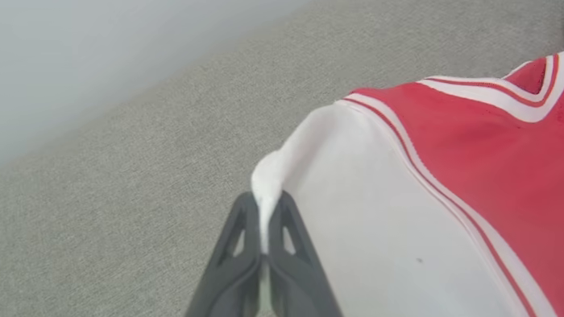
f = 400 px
**what depth is the pale wall located at x=10, y=2 at
I need it in centimetres.**
Close to 44.7 cm.

**Camera-to-spot at x=367, y=24 range (centimetres)?**
About 39.2 cm from the camera.

**Which of the spot at x=196, y=84 or the spot at x=139, y=253 is the shorter distance from the camera?**
Pretty sure it's the spot at x=139, y=253.

**How long would a straight line from the pale wall located at x=10, y=2 to the spot at x=530, y=70 be (centimetres)?**
Best guess: 53.0 cm.

**how far away is the spot at x=530, y=70 from the camera in this shot
I need it in centimetres.**
28.6 cm or so.

